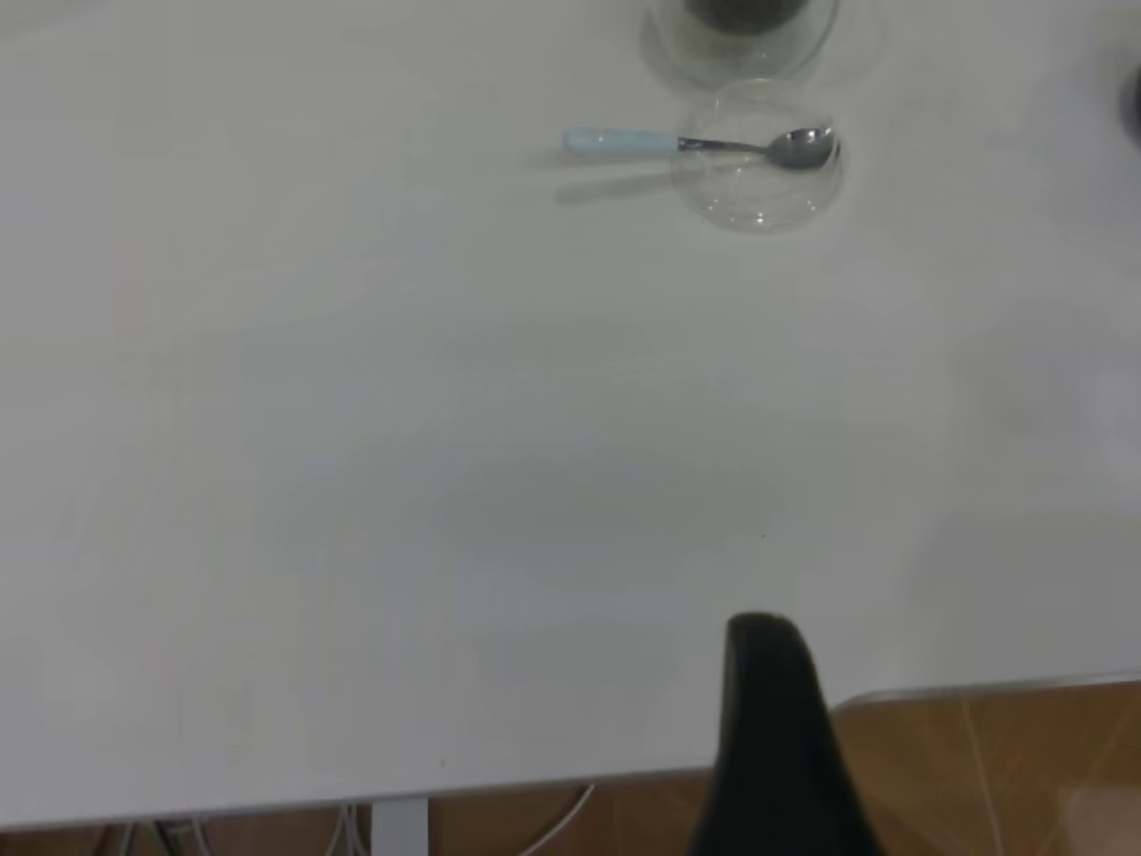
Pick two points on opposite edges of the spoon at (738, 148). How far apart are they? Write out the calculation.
Actual size: about 14.1 cm
Edge pixels: (564, 148), (835, 148)
Size in pixels = 835 - 564 = 271 px
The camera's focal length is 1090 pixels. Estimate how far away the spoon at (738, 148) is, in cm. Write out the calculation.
Depth = focal length * actual size / size in pixels = 1090 * 14.1 / 271 = 56.7 cm
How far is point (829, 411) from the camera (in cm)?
51.2
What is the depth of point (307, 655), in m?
0.470
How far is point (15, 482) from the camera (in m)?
0.506
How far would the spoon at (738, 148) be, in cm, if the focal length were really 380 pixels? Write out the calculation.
Depth = focal length * actual size / size in pixels = 380 * 14.1 / 271 = 19.8 cm
